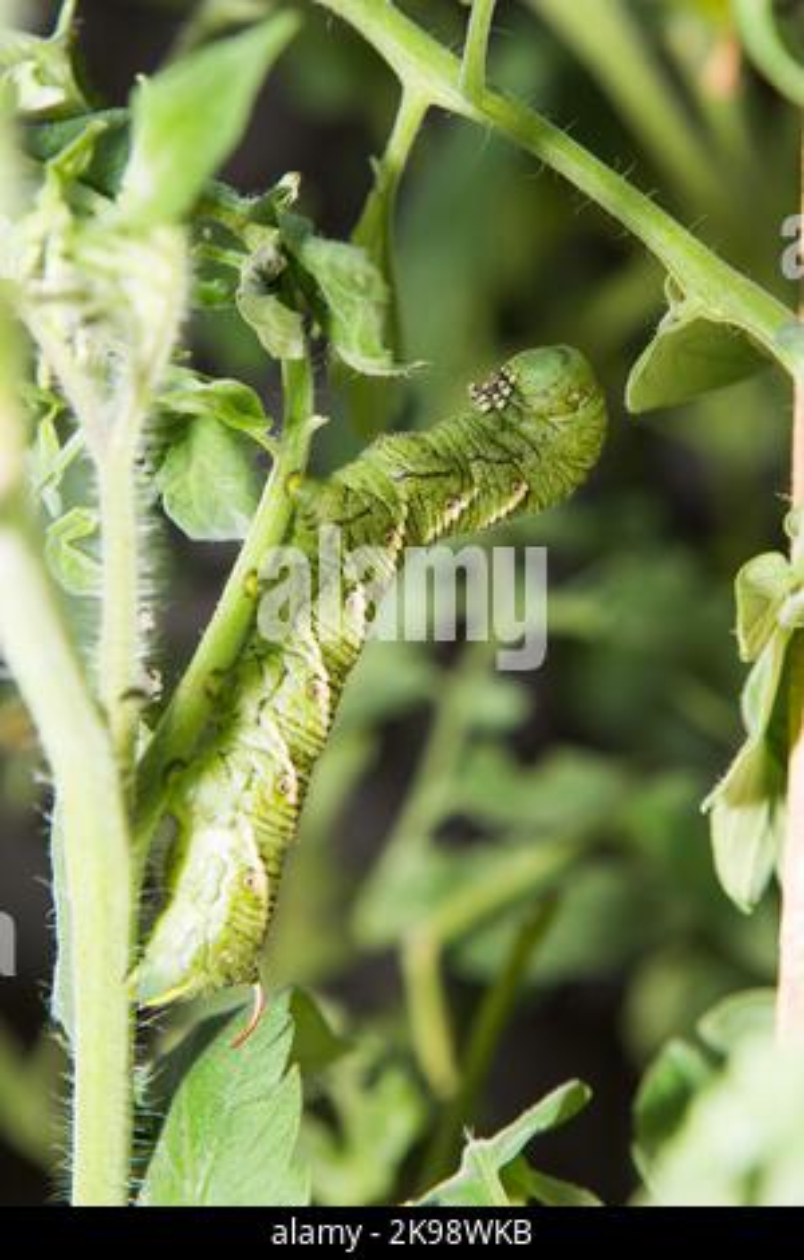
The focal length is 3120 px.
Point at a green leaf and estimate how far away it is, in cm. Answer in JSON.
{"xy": [754, 786], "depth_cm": 29.0}
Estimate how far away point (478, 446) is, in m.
0.308
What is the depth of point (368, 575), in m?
0.292
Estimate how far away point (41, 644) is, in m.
0.235
